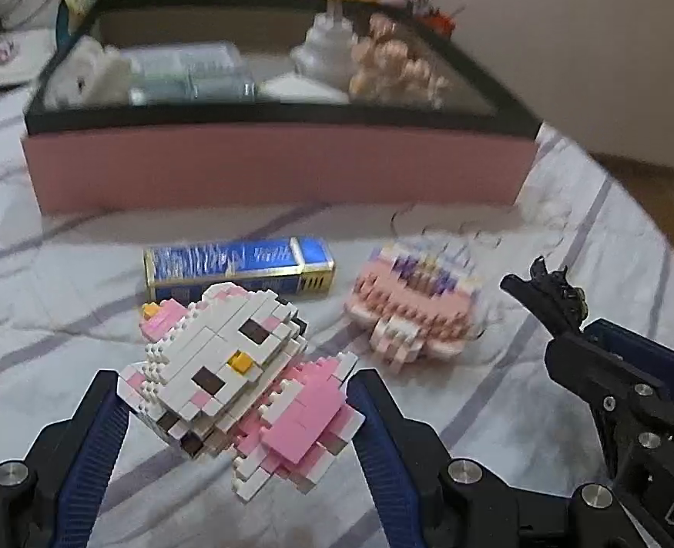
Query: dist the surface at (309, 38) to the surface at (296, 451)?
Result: roughly 28.8 cm
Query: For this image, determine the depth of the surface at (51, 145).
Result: roughly 17.6 cm
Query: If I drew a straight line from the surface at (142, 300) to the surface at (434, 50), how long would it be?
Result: roughly 29.4 cm
